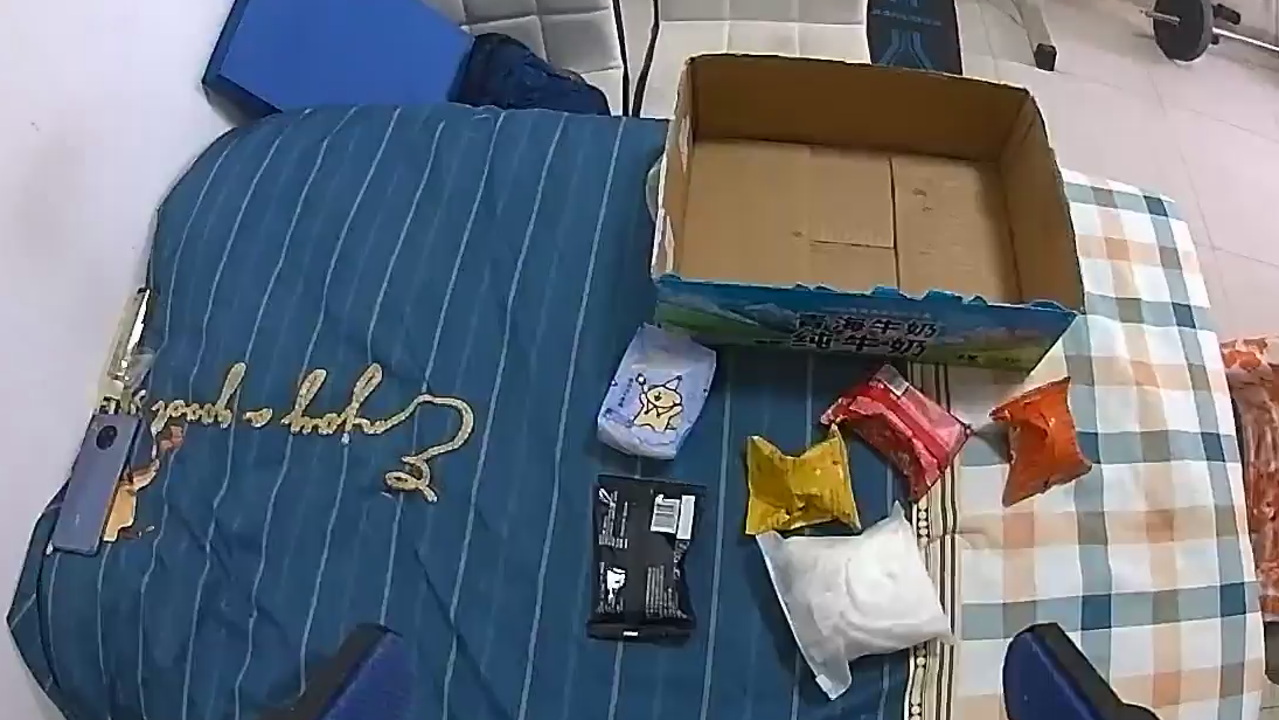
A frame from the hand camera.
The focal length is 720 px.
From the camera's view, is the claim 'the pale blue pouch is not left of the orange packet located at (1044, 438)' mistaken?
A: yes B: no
A: yes
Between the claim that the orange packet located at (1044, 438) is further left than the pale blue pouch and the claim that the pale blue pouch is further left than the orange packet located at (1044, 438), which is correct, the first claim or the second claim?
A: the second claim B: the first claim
A: the second claim
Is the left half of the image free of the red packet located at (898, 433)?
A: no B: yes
B: yes
